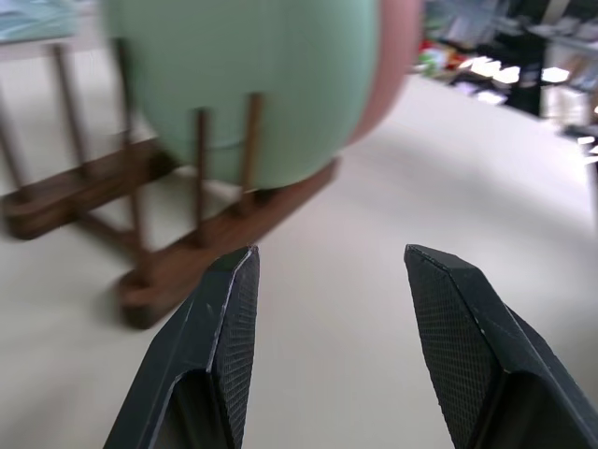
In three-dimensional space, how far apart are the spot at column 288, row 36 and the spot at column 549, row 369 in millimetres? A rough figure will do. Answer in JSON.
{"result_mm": 171}
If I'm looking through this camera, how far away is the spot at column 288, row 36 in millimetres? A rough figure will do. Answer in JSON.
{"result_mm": 178}
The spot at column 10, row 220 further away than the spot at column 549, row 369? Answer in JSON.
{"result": true}
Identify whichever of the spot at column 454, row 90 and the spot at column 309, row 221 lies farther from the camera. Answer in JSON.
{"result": "spot at column 454, row 90"}
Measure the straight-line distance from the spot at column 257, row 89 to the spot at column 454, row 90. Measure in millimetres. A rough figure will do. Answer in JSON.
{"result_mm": 548}
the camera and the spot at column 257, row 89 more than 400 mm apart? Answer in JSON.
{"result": false}
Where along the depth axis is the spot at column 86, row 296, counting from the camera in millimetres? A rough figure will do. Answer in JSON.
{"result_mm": 192}
